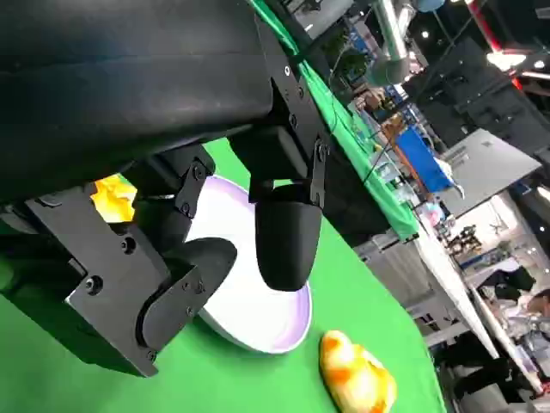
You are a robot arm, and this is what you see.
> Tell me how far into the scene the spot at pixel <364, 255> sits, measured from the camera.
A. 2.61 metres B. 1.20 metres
B
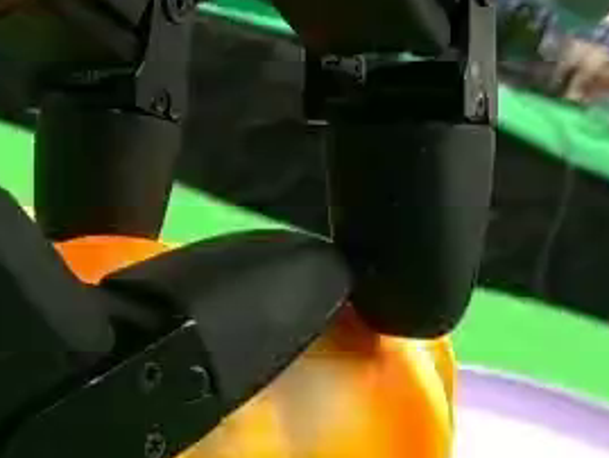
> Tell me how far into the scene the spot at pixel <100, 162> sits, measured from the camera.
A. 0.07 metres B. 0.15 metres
B
